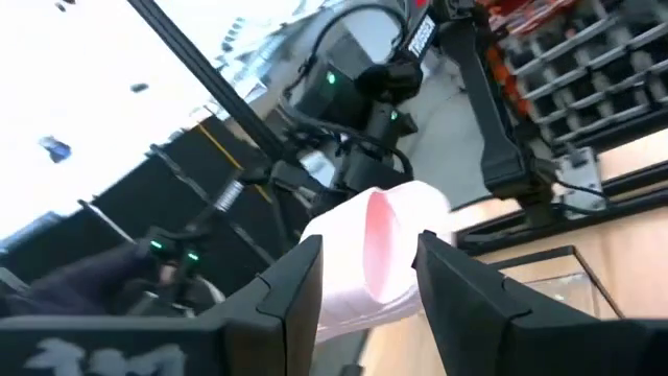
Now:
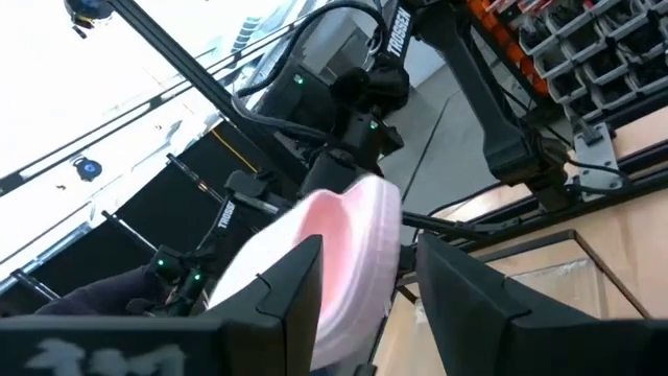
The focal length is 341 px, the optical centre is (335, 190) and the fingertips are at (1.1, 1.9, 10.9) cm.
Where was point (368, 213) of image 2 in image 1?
[416, 212]
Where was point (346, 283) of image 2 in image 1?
[393, 280]
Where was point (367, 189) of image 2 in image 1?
[413, 189]
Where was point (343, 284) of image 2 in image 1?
[389, 281]
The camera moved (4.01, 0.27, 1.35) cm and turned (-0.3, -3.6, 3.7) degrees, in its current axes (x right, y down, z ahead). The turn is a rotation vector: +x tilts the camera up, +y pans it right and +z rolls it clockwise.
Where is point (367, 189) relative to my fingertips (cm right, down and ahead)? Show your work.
Match in image 1: (413, 189)
Lens distortion: small
Corrected for the turn = (413, 189) rotated by (0.3, 3.6, -3.7) degrees = (436, 181)
Disparity in x = 436 - 367 = 69 px
Pixels from centre = 436 - 335 = 101 px
Depth = (focal length * move right - pixels from centre * move ahead) / disparity = (341 * 4.01 - 101 * 1.35) / 69 = (1367.41 - 136.35) / 69 = 1231.06 / 69 = 17.8 cm
Right of the camera = (x - centre x) * depth / focal length = (367 - 335) * 17.8 / 341 = 1.7 cm
Down from the camera = (y - centre y) * depth / focal length = (189 - 190) * 17.8 / 341 = -0.1 cm
From the fingertips = (right, down, depth) - fingertips = (1.7, -0.1, 17.8) - (1.1, 1.9, 10.9) = (0.6, -2.0, 6.9) cm
Is that point where the fingertips would close? no
